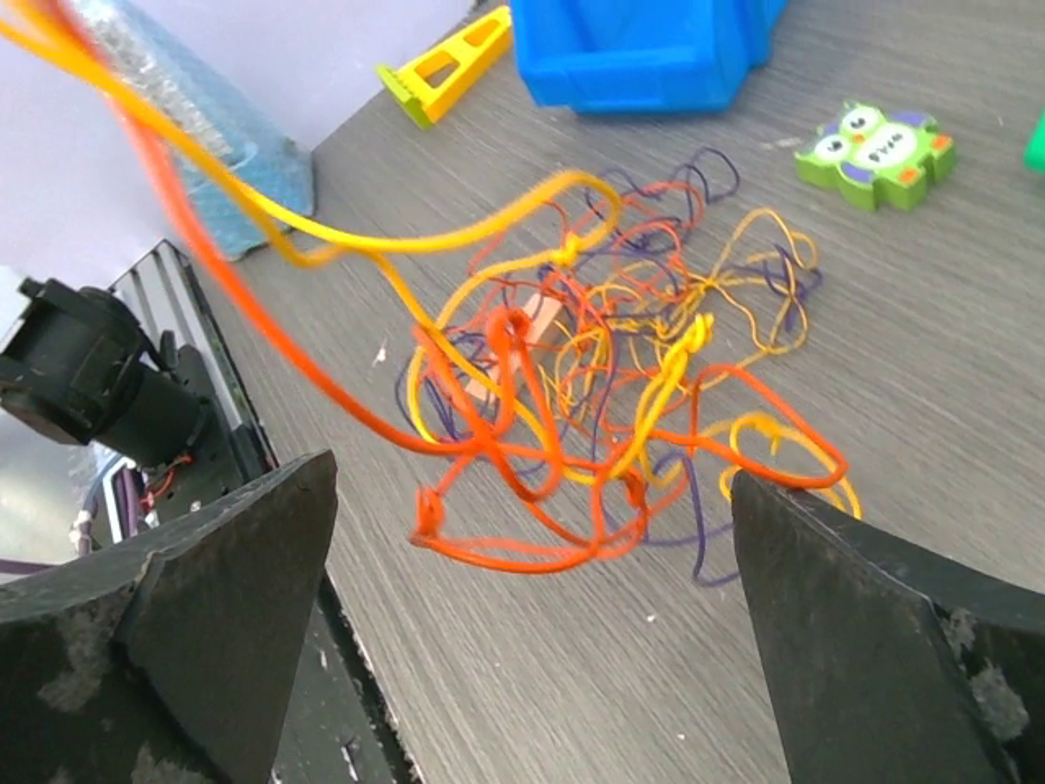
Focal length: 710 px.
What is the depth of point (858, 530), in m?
0.103
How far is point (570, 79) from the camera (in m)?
0.479
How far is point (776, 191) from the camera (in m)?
0.411
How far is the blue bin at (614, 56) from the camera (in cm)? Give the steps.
Real span ≈ 17.0 cm
Opposite edges: (516, 56), (768, 56)
Apparent span = 768 - 516 = 252 px
Distance = focal length * real span / apparent span = 710 * 17.0 / 252 = 47.9 cm
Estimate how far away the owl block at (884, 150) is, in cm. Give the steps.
Real span ≈ 5.8 cm
Opposite edges: (842, 193), (922, 113)
Apparent span = sqrt((922 - 842)^2 + (193 - 113)^2) = 113 px
Distance = focal length * real span / apparent span = 710 * 5.8 / 113 = 36.4 cm
